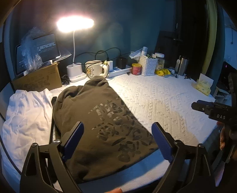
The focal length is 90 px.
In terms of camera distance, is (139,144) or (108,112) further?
(108,112)

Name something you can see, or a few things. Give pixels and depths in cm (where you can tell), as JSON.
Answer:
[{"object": "power strip", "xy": [118, 70], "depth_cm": 51.8}, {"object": "lit desk lamp", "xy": [74, 44], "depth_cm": 36.2}, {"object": "crumpled white garment", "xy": [26, 113]}, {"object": "white textured cloth", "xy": [162, 101], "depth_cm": 35.8}, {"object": "steel tumbler", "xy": [182, 67], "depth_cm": 55.3}, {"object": "white basket", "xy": [148, 65], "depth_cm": 50.1}]

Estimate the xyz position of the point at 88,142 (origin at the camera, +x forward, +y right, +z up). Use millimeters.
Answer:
(182, -65, -98)

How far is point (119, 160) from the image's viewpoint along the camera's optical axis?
0.164 m

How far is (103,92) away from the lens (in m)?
0.346

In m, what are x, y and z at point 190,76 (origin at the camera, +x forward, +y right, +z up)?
(0.592, 0.632, 0.191)

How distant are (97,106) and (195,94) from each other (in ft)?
1.790

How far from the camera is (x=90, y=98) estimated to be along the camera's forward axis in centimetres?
32.2

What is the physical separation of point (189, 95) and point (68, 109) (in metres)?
0.576

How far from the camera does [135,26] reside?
1.261 ft

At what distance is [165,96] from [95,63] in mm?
368

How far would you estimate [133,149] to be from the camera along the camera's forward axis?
189mm

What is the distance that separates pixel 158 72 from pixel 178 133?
43.4 cm

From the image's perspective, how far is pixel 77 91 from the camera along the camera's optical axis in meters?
0.335

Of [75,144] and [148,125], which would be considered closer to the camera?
[75,144]

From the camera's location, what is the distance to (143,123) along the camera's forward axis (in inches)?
10.60

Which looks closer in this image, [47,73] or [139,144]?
[139,144]

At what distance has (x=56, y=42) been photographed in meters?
0.311
